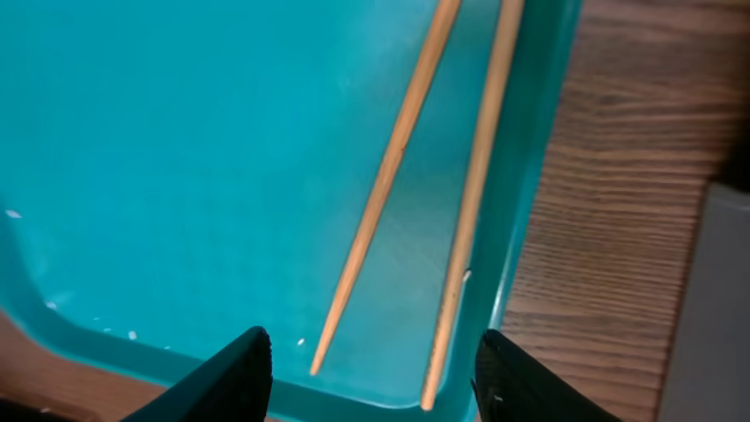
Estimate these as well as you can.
How far do the fingertips need to slide left or right to match up with the stick near column 509, row 40, in inches? Answer in a sentence. The left/right displacement of the stick near column 509, row 40 relative to the tool tip is 1.8 inches to the right.
Looking at the wrist feed, should the fingers be moved up or down to point at the stick near column 509, row 40? Answer in a sentence. In image space, the end effector points at the stick near column 509, row 40 after moving up.
How far forward of the tool tip is the stick near column 509, row 40, along the tool axis, in inches? Answer in a sentence. Along the gripper's pointing direction, the stick near column 509, row 40 lies ahead of the fingertips by 2.6 inches.
